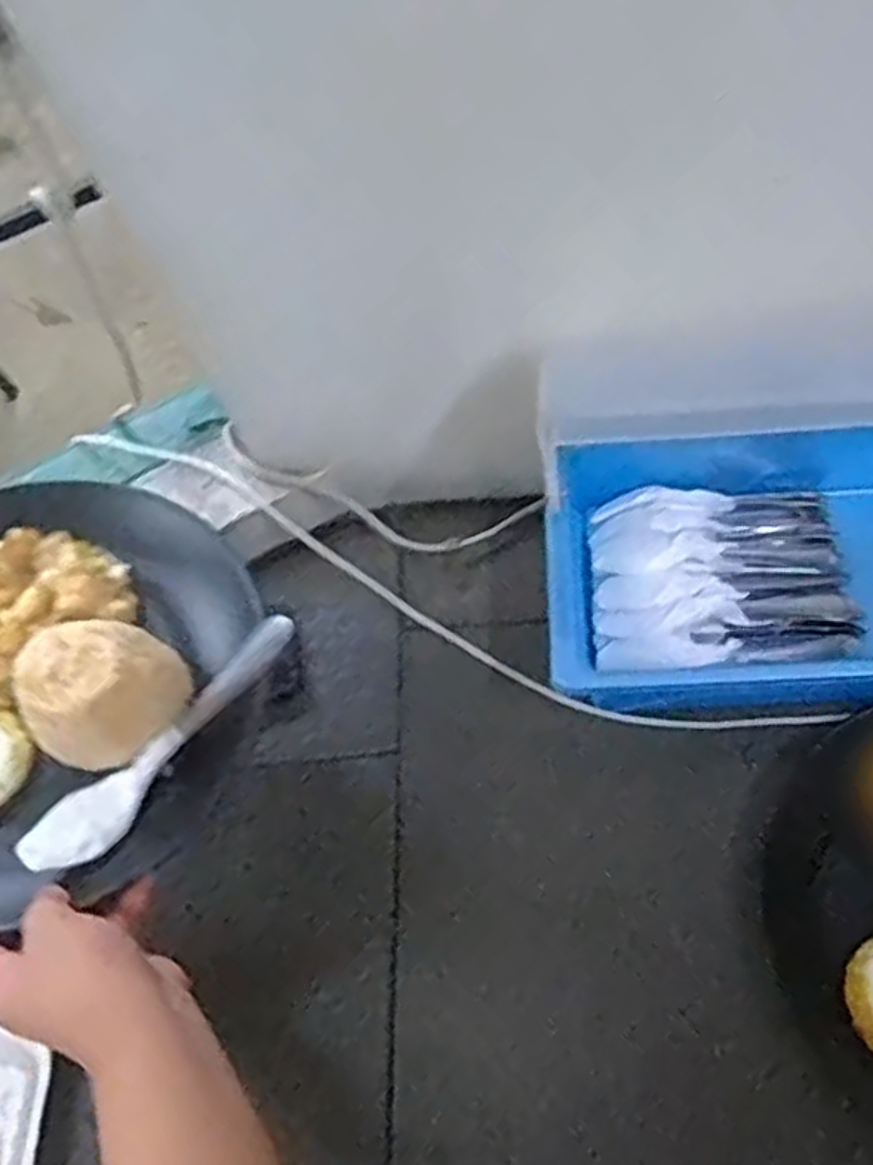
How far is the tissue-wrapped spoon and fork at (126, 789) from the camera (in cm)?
54.4
